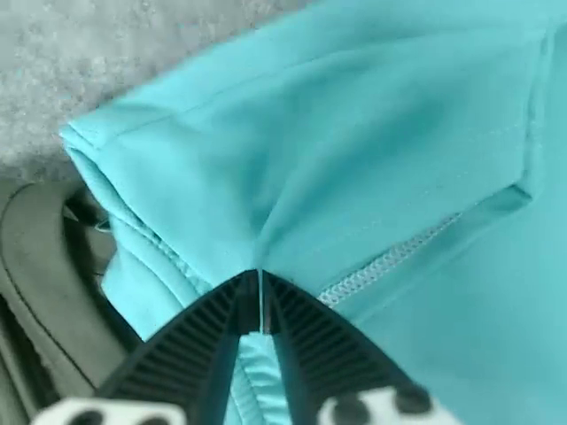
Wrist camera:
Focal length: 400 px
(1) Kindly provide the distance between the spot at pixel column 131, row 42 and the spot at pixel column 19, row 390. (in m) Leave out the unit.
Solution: 0.127
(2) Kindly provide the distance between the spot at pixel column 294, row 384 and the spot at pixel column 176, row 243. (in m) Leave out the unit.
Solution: 0.055
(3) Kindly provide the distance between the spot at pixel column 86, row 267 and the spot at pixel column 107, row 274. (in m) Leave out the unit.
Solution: 0.009
